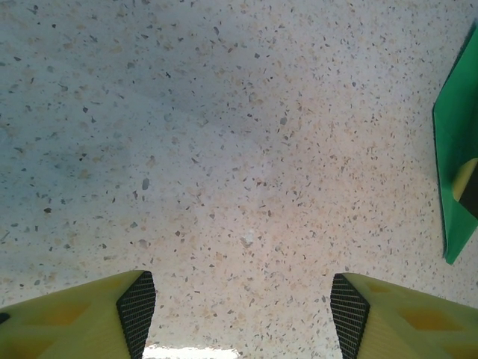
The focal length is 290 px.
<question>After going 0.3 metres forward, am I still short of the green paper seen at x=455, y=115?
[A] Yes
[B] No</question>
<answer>[B] No</answer>
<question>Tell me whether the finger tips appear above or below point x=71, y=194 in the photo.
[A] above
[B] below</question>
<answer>[B] below</answer>
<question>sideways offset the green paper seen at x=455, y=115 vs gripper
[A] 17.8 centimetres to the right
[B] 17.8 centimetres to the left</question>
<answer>[A] 17.8 centimetres to the right</answer>
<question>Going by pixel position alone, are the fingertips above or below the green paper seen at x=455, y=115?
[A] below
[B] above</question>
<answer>[A] below</answer>
